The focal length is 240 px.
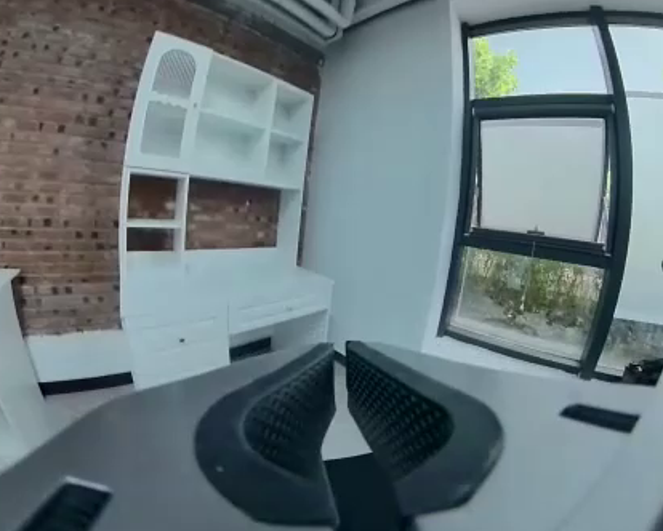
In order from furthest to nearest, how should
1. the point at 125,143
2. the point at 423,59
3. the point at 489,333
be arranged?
the point at 489,333
the point at 423,59
the point at 125,143

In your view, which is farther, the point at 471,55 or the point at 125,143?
the point at 471,55

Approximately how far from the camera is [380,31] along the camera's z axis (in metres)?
1.204

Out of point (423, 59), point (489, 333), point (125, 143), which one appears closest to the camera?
point (125, 143)

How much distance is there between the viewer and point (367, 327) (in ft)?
5.245

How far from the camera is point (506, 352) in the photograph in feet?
4.051

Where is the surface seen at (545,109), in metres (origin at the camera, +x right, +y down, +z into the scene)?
(1.187, -0.800, 0.866)

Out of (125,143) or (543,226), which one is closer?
(125,143)

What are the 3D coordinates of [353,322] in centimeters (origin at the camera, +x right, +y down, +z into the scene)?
(14.8, 39.7, 168.3)

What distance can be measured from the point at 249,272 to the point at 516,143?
174.0 cm

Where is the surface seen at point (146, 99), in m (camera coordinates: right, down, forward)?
(-0.802, -0.663, 0.720)

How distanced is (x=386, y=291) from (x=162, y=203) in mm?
1405

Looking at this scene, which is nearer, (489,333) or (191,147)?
(191,147)

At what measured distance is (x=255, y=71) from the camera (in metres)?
1.010

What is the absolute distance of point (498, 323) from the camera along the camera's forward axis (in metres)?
1.355

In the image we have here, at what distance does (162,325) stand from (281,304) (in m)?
0.507

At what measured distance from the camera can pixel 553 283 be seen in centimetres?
108.7

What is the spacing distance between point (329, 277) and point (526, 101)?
173.7 cm

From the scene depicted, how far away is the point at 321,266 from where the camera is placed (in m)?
1.860

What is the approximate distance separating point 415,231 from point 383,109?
0.817 m

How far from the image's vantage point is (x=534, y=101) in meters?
0.896

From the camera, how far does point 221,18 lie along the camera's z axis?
3.167 feet

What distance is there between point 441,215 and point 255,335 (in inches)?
59.29
